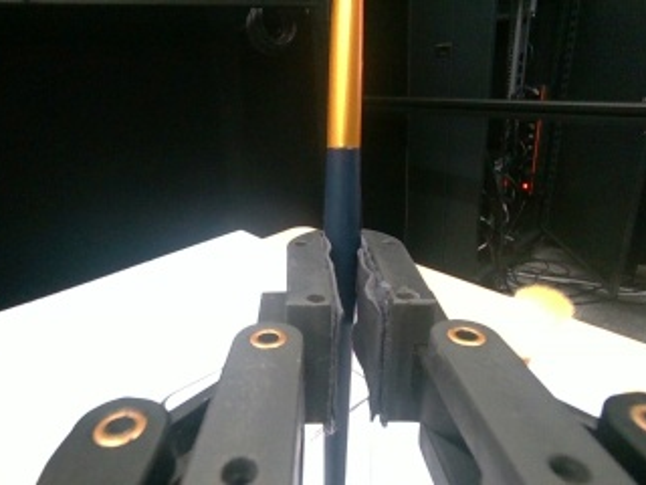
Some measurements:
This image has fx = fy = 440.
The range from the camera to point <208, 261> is 49.7 centimetres.
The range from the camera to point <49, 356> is 34.1 centimetres.
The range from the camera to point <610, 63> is 140.7 centimetres.
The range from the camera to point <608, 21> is 142.6 centimetres.
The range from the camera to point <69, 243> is 91.6 centimetres.
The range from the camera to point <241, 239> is 55.3 centimetres.
